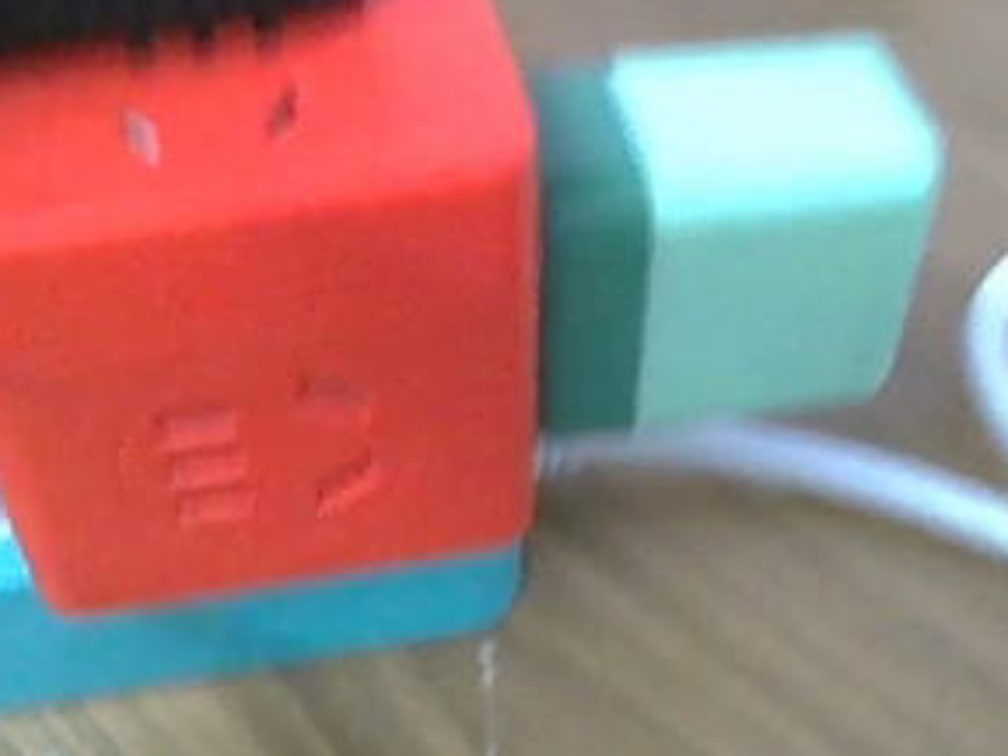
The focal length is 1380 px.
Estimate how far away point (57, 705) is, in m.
0.19
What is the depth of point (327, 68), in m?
0.13
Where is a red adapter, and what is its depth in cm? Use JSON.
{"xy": [225, 334], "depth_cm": 13.0}
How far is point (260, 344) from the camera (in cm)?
13.2
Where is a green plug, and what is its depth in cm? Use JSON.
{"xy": [754, 232], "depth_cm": 14.7}
